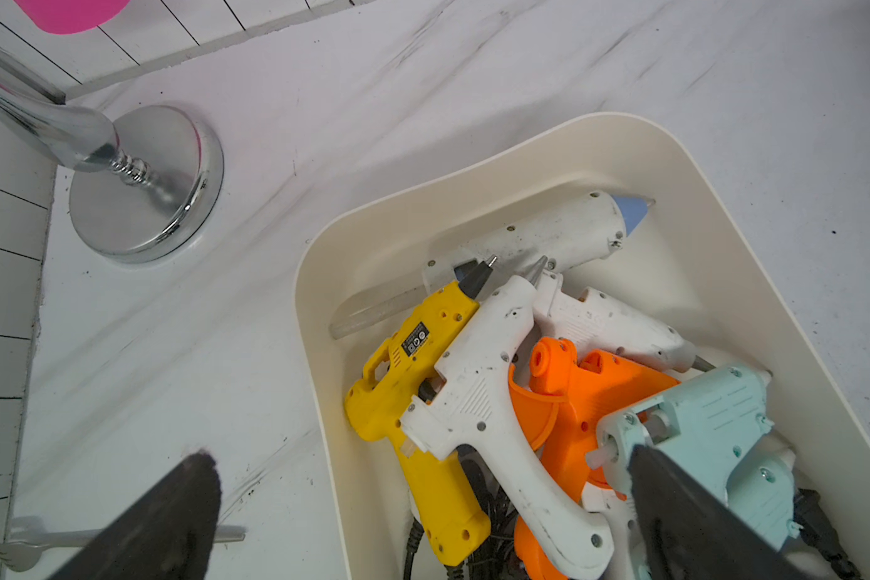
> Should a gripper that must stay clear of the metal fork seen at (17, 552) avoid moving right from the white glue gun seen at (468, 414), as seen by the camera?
no
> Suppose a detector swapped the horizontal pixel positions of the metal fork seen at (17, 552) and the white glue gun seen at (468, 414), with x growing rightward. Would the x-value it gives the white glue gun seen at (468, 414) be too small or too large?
too small
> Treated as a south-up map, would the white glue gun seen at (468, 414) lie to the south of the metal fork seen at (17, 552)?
yes
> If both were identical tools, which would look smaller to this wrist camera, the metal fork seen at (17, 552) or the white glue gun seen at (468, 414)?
the metal fork
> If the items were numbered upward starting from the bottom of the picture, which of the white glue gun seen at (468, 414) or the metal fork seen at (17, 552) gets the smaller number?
the metal fork
